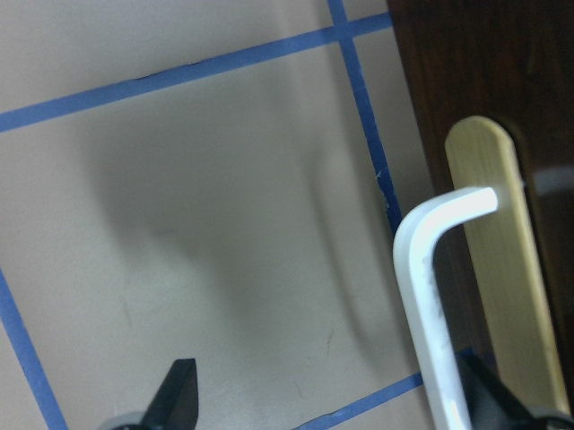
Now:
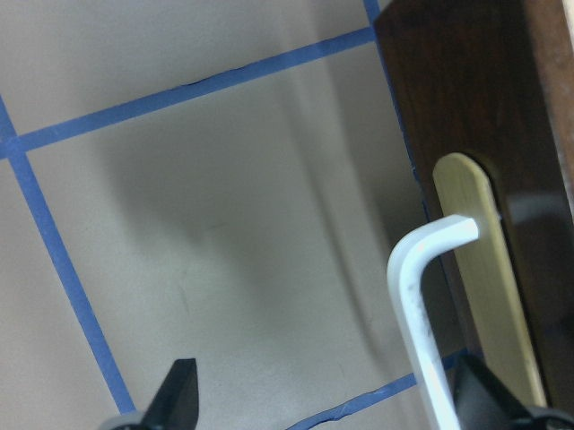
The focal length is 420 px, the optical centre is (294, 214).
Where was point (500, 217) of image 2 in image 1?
moved
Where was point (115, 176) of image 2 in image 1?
[52, 175]
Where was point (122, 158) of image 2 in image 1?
[60, 155]
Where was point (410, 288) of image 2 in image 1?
moved
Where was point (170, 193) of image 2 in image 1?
[114, 196]
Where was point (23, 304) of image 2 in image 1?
out of view
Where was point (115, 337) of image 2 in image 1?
[47, 352]
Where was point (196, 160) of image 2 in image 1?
[143, 161]
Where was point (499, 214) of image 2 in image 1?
moved
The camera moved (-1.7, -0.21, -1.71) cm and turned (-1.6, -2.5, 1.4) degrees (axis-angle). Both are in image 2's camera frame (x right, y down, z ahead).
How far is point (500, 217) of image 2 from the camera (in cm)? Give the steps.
In image 1: it moved, so can't triangulate
Depth by eye: about 16.2 cm
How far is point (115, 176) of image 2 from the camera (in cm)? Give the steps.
In image 1: (52, 175)
Lens distortion: small
With the camera's turn undone = (52, 175) rotated by (1.6, 2.5, -1.4) degrees = (74, 170)
Parallax in x = 74 - 115 = -41 px
Pixels from centre = 74 - 294 = -220 px
Depth = (focal length * move right - pixels from centre * move ahead) / parallax = (420 * (-1.7) - (-220) * (-1.71)) / (-41) = (-714 - 376.2) / (-41) = -1090.2 / (-41) = 26.6 cm
